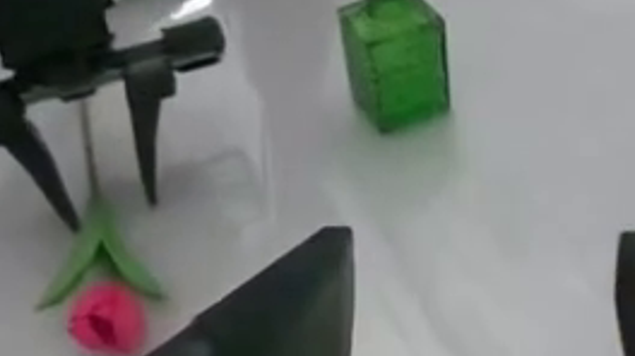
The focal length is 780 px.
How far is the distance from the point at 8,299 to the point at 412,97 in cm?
25.7

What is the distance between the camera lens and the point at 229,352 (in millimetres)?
70

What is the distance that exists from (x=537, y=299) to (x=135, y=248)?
227 mm

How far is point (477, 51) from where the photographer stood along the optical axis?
1.813ft

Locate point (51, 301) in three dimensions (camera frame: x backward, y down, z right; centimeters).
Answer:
(-43.8, 6.5, -13.9)

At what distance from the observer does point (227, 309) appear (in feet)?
0.264

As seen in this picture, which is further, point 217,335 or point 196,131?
point 196,131

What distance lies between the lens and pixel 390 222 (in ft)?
1.459

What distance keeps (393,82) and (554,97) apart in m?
0.112

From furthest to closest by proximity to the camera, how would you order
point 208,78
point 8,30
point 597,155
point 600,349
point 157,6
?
point 157,6, point 208,78, point 597,155, point 8,30, point 600,349

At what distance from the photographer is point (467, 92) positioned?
519 millimetres

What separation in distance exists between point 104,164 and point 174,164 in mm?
47

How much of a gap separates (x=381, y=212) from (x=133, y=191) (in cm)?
15.7

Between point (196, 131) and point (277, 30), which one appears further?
point (277, 30)

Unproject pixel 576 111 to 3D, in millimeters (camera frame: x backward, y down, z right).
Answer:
(-487, -43, 168)

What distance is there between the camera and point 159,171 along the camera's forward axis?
0.509 metres

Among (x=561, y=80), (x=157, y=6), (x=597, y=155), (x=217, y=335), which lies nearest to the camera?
(x=217, y=335)

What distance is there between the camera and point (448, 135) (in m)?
0.490

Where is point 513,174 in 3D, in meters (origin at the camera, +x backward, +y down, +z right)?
(-0.457, -0.002, 0.118)

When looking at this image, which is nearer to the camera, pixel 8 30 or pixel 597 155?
pixel 8 30

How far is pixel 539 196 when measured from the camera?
441mm

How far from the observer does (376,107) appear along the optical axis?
1.604 feet

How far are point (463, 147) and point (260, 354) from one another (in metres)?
0.423
